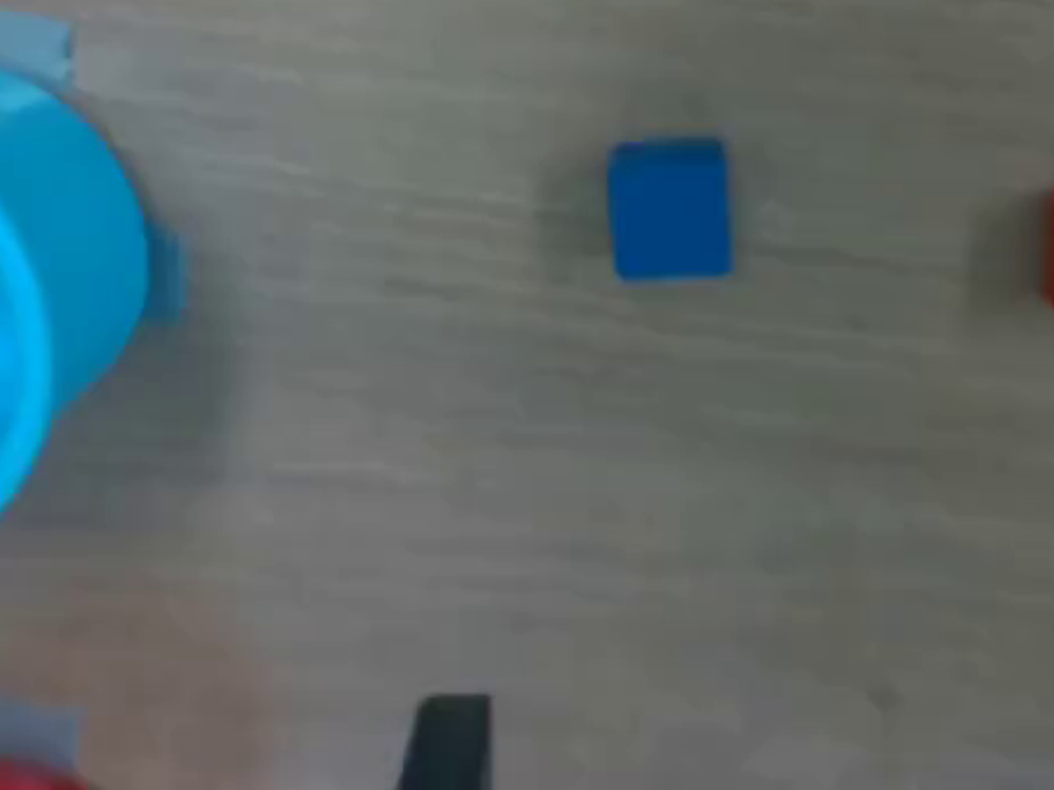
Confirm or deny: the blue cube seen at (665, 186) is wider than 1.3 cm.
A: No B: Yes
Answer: B
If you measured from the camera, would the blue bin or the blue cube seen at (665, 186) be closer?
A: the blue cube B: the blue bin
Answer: B
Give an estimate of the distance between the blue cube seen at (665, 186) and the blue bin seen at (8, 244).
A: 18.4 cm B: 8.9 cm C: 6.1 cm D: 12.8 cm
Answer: D
